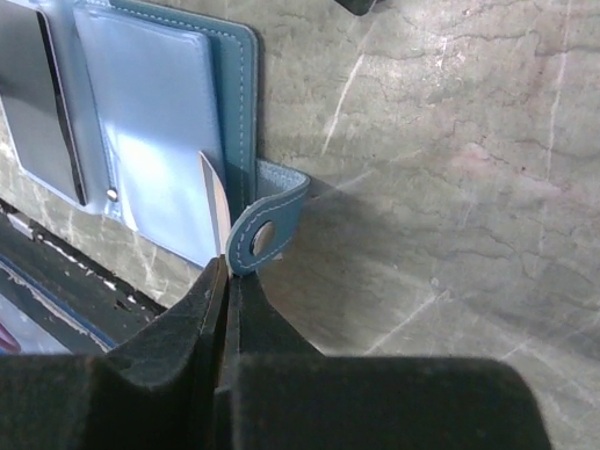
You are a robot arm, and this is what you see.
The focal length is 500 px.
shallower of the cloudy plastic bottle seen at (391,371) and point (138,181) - Not in the image
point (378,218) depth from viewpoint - 14cm
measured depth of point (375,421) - 3cm
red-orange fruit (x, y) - No red-orange fruit visible
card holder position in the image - (243,103)
